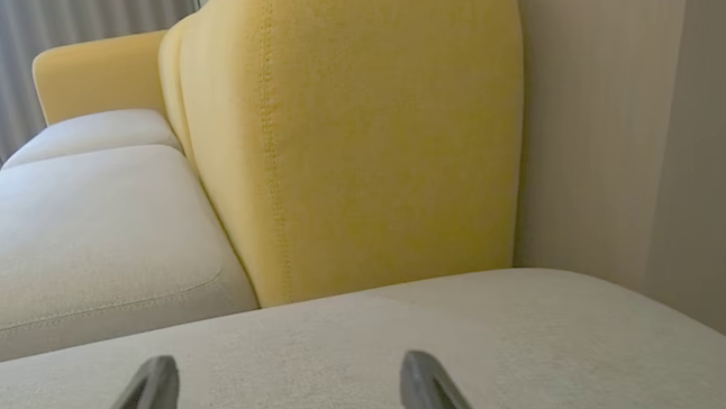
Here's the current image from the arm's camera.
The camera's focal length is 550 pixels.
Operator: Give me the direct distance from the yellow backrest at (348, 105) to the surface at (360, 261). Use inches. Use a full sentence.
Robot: Measured in 3D, the distance from the yellow backrest at (348, 105) to the surface at (360, 261) is 6.5 in.
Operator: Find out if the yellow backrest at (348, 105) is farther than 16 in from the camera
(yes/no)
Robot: yes
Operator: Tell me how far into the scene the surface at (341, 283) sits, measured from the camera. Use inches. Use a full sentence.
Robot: The distance between the lens and the surface at (341, 283) is 24.8 in.
